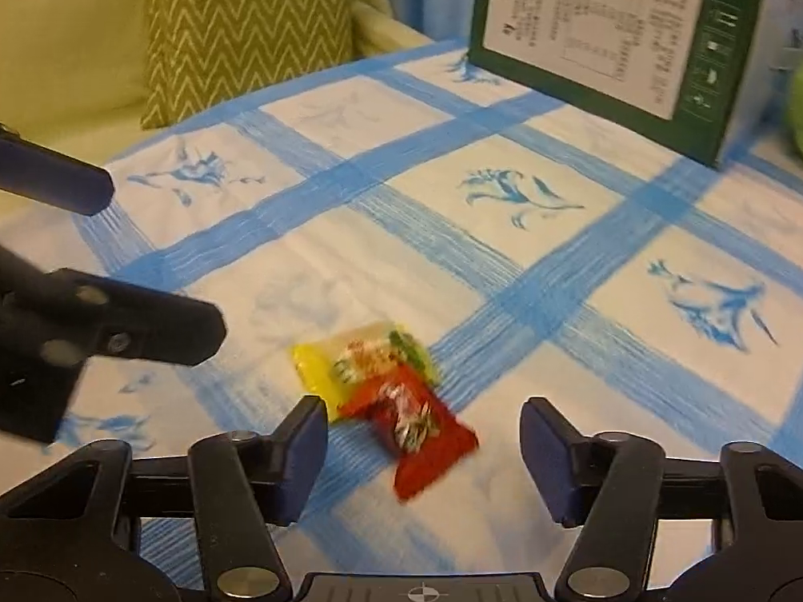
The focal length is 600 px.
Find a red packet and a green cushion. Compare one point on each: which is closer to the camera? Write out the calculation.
Red packet: at (408, 415), depth ≈ 16.8 cm
Green cushion: at (244, 11), depth ≈ 94.0 cm
Depths: 16.8 < 94.0
Answer: red packet
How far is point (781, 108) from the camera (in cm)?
38.9
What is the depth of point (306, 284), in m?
0.234
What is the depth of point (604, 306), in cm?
23.1
